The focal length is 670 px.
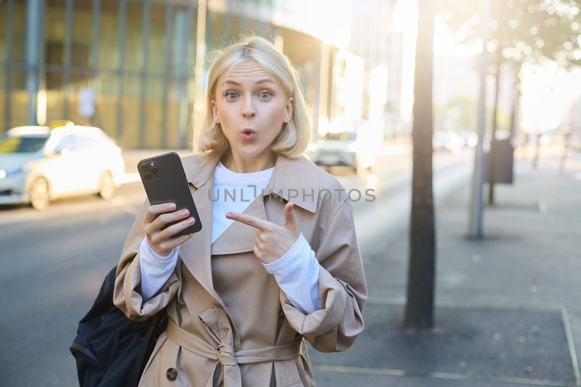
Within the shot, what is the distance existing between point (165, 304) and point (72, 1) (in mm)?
34081

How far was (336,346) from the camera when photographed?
216 cm

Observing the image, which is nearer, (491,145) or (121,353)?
(121,353)

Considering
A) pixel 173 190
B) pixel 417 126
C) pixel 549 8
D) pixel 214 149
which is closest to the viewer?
pixel 173 190

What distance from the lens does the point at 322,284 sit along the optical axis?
80.4 inches

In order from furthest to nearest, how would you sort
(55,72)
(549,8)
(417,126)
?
(55,72), (549,8), (417,126)

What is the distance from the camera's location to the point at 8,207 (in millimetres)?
13805

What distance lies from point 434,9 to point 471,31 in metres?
10.3

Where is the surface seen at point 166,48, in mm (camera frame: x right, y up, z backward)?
(-6664, 7793, -35969)

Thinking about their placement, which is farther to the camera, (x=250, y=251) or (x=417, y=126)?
(x=417, y=126)

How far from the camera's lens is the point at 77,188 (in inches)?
584

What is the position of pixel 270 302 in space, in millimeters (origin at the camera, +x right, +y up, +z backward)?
(-63, -348, -2143)

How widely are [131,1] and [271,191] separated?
3492cm

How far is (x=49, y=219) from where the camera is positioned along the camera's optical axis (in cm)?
1224

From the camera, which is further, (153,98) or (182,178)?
(153,98)

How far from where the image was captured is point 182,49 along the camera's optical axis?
36.6 metres

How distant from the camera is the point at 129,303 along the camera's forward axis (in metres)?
2.13

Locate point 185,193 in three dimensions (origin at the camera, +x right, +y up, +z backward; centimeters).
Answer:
(-32, 0, -206)

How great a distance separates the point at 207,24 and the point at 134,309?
122 ft

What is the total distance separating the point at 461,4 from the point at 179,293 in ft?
48.1

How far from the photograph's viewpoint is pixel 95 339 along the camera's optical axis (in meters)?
2.33

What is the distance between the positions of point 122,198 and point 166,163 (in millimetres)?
14324

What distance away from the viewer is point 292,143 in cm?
232
